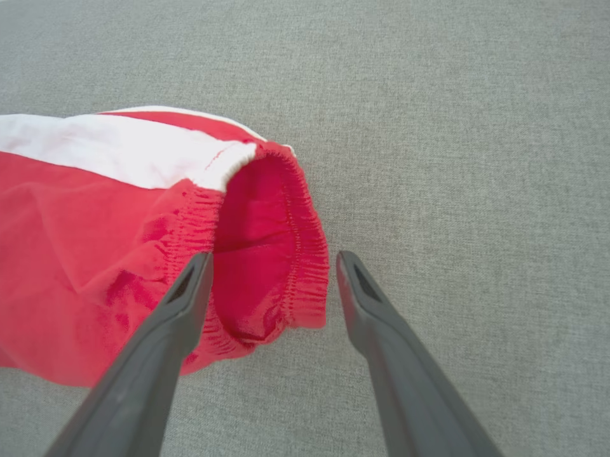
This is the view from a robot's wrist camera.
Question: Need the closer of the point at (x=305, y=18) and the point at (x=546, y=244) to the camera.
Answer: The point at (x=546, y=244)

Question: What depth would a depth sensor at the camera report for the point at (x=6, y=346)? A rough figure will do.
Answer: Around 155 mm

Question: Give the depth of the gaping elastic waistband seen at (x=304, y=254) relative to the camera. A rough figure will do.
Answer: Around 134 mm

